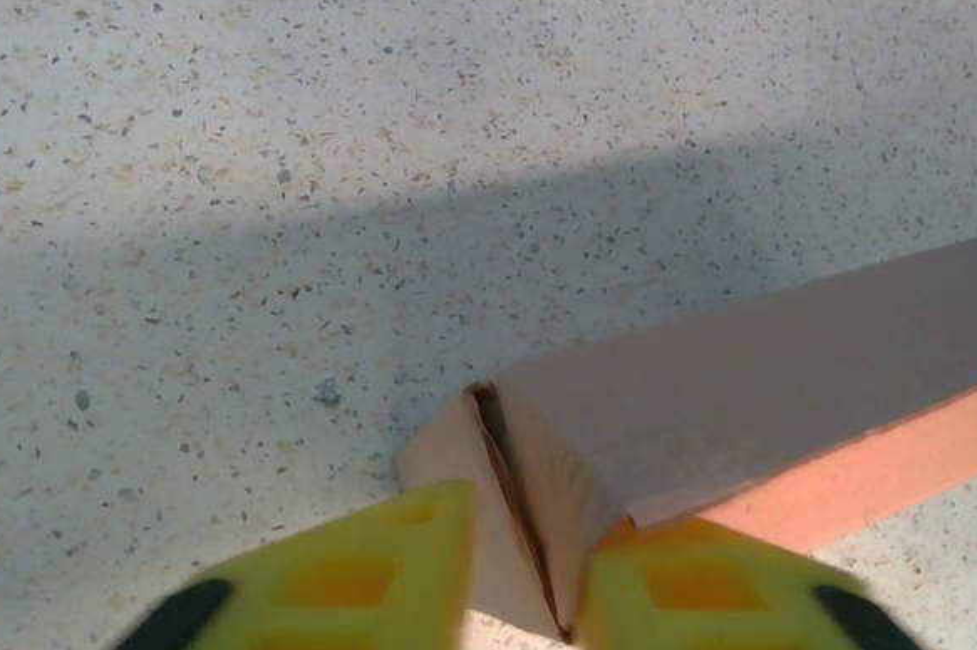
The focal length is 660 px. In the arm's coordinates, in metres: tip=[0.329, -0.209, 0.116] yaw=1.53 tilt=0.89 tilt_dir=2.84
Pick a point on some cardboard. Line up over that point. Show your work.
Cardboard: at (805, 411)
Where the gripper would land: (521, 515)
Gap right in the picture ≈ 0.039 m
Gap up in the picture ≈ 0.014 m
Picture right, in the arm's axes = (cos(yaw), sin(yaw)) = (cos(1.53), sin(1.53)) = (0.041, 0.999)
Picture up, in the arm's axes = (-sin(yaw), cos(yaw)) = (-0.999, 0.041)
Move = gap right × picture right + gap up × picture up = 0.039 × (0.041, 0.999) + 0.014 × (-0.999, 0.041) = (-0.012, 0.040) m
New position = tip + move = (0.329, -0.209) + (-0.012, 0.040) = (0.317, -0.169) m
Distance to move = √((-0.012)² + 0.040²) = 0.042 m
Lined up to begin with (within 0.02 m)? 0.042 ≥ 0.02, so no
